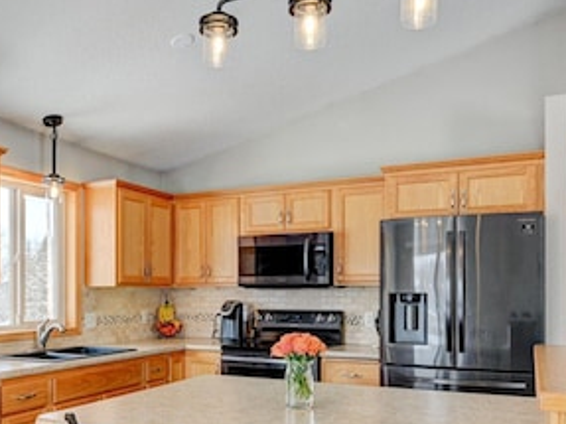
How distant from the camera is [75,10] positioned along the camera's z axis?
299 centimetres

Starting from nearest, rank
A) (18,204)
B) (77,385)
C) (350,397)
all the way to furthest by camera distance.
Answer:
(350,397)
(77,385)
(18,204)

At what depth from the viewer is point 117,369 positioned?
385 cm

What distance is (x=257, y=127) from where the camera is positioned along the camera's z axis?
508 centimetres

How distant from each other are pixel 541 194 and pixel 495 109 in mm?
817

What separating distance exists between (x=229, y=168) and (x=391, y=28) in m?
1.77

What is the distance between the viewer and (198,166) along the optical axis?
17.7 feet

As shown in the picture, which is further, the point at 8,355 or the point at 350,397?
the point at 8,355

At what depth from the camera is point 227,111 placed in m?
4.63

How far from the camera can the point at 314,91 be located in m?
4.75

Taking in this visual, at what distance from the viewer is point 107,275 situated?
14.6 ft

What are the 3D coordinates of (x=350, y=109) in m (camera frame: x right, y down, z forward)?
(0.49, -0.76, 5.00)

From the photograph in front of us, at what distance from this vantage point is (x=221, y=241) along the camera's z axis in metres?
4.98

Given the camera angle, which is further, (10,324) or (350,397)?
(10,324)

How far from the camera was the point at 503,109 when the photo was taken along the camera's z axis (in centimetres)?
456

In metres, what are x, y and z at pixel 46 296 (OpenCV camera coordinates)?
(-1.69, 0.60, 4.30)

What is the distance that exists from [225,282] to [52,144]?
65.0 inches

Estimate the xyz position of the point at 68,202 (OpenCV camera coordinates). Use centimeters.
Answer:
(-157, -7, 450)

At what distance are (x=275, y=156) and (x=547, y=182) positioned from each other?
6.65 ft

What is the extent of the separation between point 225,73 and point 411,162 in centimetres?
149

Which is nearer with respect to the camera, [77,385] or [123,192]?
[77,385]

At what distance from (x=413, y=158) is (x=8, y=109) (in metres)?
2.79

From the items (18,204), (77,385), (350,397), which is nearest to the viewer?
(350,397)
